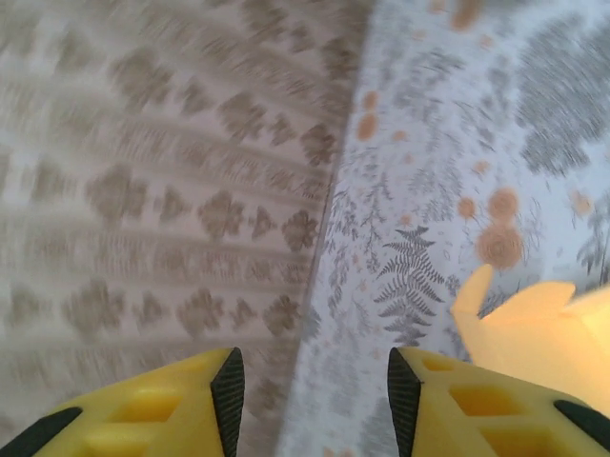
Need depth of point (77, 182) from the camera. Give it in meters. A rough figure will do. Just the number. 0.42
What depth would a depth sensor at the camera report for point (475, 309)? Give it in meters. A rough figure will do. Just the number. 0.22
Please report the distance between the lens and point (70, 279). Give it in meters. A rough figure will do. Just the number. 0.43
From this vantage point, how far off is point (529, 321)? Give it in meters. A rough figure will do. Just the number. 0.25
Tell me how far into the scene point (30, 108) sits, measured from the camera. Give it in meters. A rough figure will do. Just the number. 0.38
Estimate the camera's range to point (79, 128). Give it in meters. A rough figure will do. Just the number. 0.41
